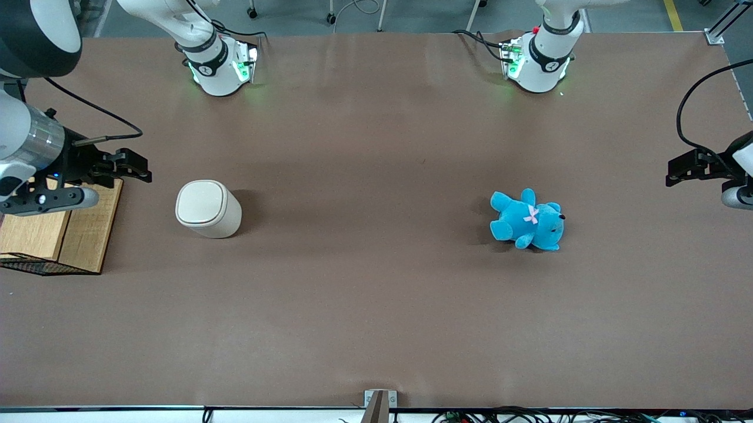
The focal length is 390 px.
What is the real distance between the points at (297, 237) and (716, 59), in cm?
151.8
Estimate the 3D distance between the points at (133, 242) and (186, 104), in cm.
48.0
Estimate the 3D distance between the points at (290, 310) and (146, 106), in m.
0.849
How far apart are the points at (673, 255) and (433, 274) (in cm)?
66.8
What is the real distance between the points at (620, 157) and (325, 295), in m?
0.980
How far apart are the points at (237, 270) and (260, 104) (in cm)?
55.3
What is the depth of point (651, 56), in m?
1.321
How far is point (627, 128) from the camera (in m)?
1.220
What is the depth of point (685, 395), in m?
0.945
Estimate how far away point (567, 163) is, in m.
1.181
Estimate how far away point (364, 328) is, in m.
1.023
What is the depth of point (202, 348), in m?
1.014
